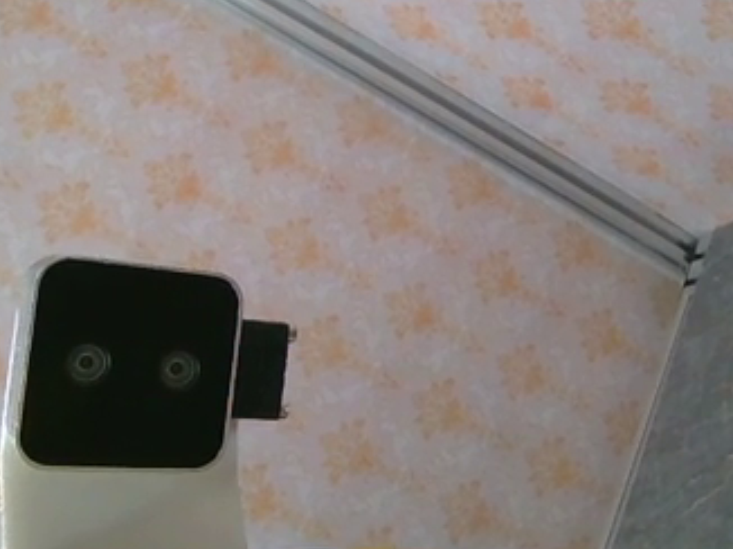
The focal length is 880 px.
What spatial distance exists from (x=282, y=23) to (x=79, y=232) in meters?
0.266

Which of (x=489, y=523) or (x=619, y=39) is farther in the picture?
(x=489, y=523)

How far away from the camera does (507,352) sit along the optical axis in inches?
33.01

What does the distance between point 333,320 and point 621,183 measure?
0.317 m

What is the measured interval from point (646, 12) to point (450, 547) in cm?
48.0

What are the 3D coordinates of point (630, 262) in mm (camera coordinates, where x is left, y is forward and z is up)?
(-273, 896, 13)

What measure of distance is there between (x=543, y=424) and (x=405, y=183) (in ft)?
0.868

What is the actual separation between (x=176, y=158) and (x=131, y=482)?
0.637 meters

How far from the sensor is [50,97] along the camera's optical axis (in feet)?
2.512

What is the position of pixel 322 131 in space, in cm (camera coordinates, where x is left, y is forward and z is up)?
(4.1, 83.1, 13.5)

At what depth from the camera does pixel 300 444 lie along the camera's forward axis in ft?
2.517

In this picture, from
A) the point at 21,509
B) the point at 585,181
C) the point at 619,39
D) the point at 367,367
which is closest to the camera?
the point at 21,509

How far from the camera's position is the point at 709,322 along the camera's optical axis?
2.465ft

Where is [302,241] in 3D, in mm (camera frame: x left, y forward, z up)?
(58, 804, 30)

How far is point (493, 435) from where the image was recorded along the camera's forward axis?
818mm

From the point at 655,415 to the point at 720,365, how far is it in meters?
0.082

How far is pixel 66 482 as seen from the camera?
0.567ft

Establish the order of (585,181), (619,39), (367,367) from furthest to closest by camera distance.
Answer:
(585,181) → (367,367) → (619,39)

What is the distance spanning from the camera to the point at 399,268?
32.49 inches

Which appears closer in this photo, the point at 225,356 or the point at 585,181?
the point at 225,356

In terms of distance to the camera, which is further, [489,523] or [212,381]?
[489,523]

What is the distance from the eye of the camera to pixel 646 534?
0.688 m

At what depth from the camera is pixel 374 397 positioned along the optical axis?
0.794 meters
